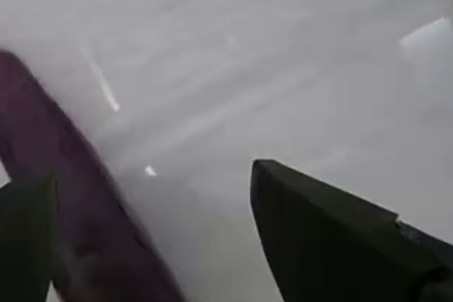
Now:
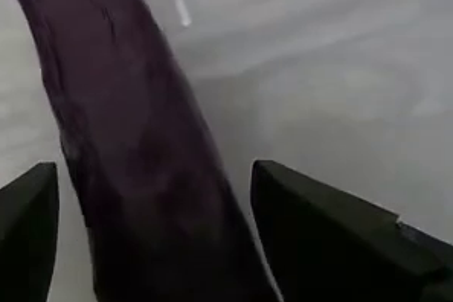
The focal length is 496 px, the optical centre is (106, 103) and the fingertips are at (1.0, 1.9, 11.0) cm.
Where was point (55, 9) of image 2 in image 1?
[1, 112]
